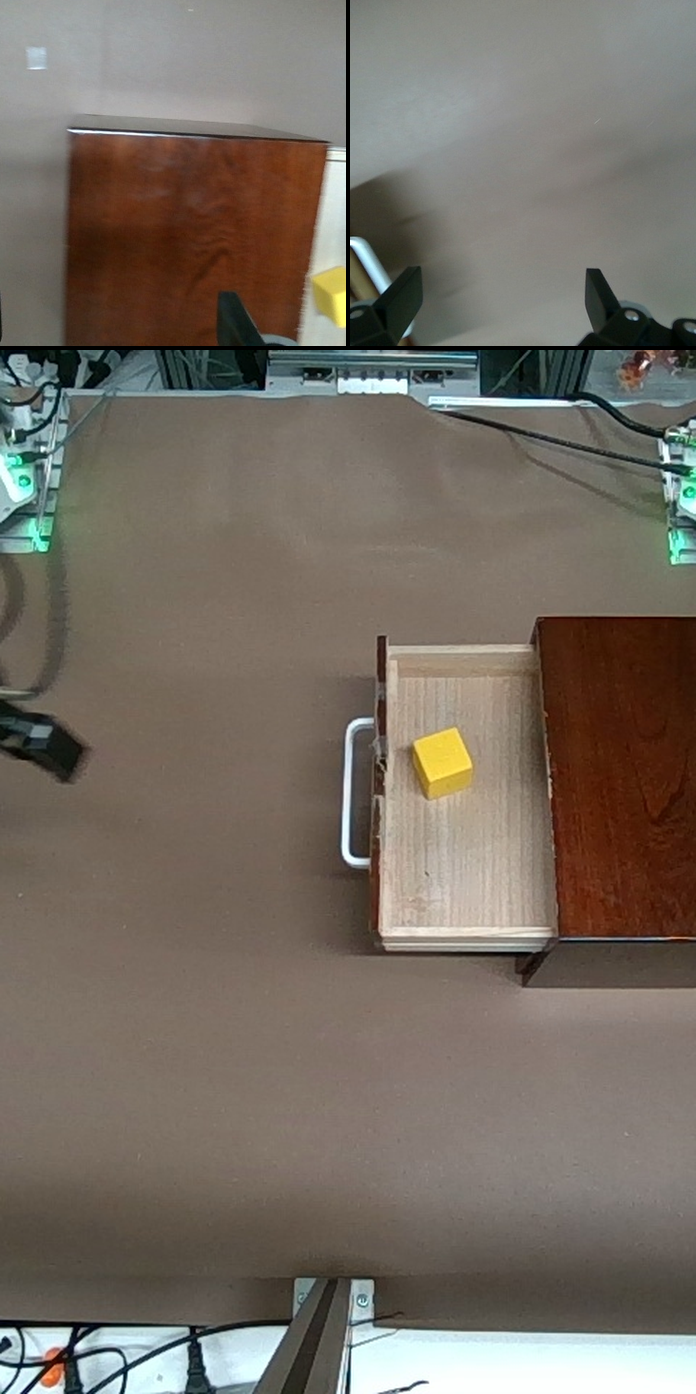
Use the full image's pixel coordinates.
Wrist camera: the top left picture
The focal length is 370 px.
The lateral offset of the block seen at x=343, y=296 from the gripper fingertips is 273 millimeters right.
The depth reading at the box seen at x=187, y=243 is 363 millimeters.
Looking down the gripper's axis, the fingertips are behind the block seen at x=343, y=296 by 282 millimeters.
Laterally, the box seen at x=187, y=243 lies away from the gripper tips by 64 millimeters right.
